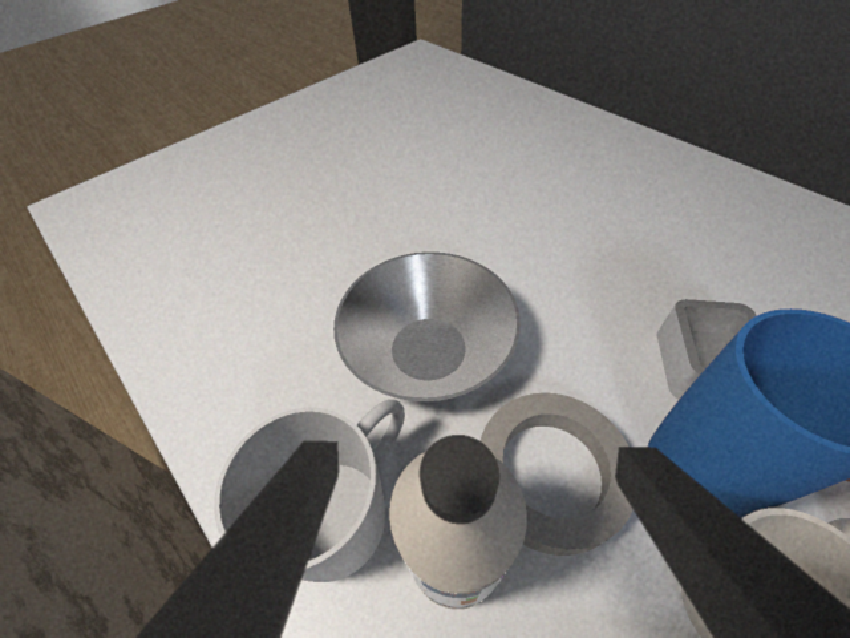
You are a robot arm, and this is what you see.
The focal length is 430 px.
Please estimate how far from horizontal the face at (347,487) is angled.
Approx. 0 deg
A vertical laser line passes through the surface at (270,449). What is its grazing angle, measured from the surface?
Approx. 3 deg
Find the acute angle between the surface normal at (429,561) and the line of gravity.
Approx. 62 deg
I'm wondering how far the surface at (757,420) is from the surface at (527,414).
Approx. 151 millimeters
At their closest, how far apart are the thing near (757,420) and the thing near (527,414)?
Approx. 18 millimeters
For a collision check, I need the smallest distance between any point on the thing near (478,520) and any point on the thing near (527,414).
Approx. 4 millimeters
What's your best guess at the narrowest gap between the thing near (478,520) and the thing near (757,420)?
Approx. 122 millimeters
